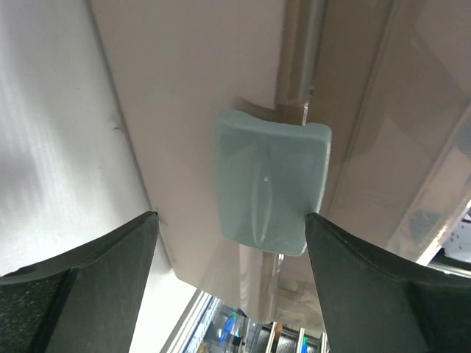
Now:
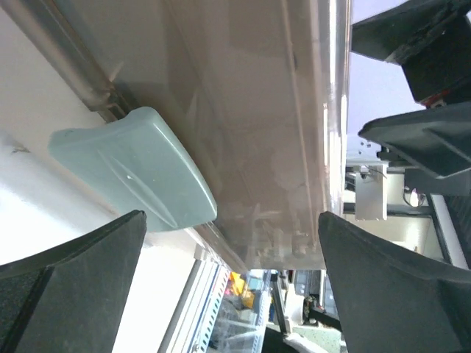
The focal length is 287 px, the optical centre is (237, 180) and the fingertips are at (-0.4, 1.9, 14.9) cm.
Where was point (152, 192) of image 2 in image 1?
[271, 203]
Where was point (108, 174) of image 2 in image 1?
[248, 169]
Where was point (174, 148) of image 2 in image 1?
[324, 172]
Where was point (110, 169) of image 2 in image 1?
[255, 165]
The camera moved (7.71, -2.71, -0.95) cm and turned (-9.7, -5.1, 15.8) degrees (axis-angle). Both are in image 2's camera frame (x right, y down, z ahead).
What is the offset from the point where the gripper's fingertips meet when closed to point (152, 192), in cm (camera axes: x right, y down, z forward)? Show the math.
Same point in image 1: (271, 203)
Lens distortion: small
With the camera's turn undone = (271, 203) rotated by (9.7, 5.1, -15.8) degrees = (296, 141)
Shift in x = 296 − 152 = 144 px
Pixels from centre = 296 − 237 = 59 px
Depth = (focal length × move right − pixels from centre × move ahead) ÷ shift = (287 × 7.71 − 59 × (-0.95)) ÷ 144 = (2212.77 − (-56.05)) ÷ 144 = 2268.82 ÷ 144 = 15.8 cm
Right of the camera = (x − centre x) × depth ÷ focal length = (152 − 237) × 15.8 ÷ 287 = -4.7 cm
Down from the camera = (y − centre y) × depth ÷ focal length = (192 − 180) × 15.8 ÷ 287 = 0.7 cm
Offset = (right, down, depth) − fingertips = (-4.7, 0.7, 15.8) − (-0.4, 1.9, 14.9) = (-4.3, -1.2, 0.9) cm
Would the fingertips close on that exact spot? maybe
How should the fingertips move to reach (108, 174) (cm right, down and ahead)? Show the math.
Same point in image 1: (248, 169)
Lens distortion: small
With the camera's turn undone = (248, 169) rotated by (9.7, 5.1, -15.8) degrees = (264, 114)
Shift in x = 264 − 108 = 156 px
Pixels from centre = 264 − 237 = 27 px
Depth = (focal length × move right − pixels from centre × move ahead) ÷ shift = (287 × 7.71 − 27 × (-0.95)) ÷ 156 = (2212.77 − (-25.65)) ÷ 156 = 2238.42 ÷ 156 = 14.3 cm
Right of the camera = (x − centre x) × depth ÷ focal length = (108 − 237) × 14.3 ÷ 287 = -6.4 cm
Down from the camera = (y − centre y) × depth ÷ focal length = (174 − 180) × 14.3 ÷ 287 = -0.3 cm
Offset = (right, down, depth) − fingertips = (-6.4, -0.3, 14.3) − (-0.4, 1.9, 14.9) = (-6.0, -2.2, -0.6) cm
Would the fingertips close on that exact spot? no
